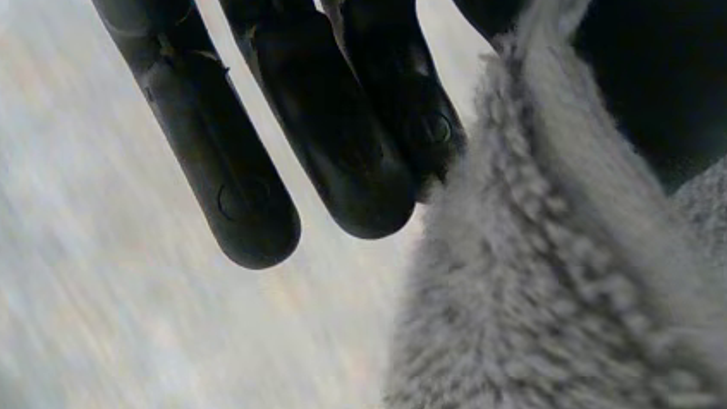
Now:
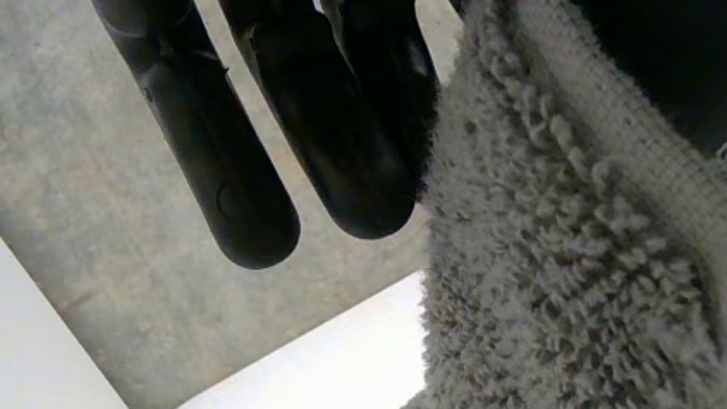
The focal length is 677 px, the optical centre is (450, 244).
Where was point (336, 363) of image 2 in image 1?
out of view
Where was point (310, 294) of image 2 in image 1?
out of view
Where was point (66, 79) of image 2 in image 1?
[39, 209]
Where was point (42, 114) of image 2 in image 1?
[12, 246]
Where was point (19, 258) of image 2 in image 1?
out of view
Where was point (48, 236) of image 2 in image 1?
[17, 376]
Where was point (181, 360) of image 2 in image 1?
out of view
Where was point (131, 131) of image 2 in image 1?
[108, 260]
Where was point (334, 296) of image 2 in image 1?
out of view
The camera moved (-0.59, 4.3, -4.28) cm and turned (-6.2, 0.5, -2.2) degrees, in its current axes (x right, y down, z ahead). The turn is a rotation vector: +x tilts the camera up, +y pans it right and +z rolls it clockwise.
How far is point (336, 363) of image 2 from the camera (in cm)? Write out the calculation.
Same point in image 1: out of view, so can't triangulate
Depth ≈ 56.2 cm
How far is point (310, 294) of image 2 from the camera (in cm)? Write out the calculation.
Same point in image 1: out of view, so can't triangulate
Depth ≈ 67.2 cm
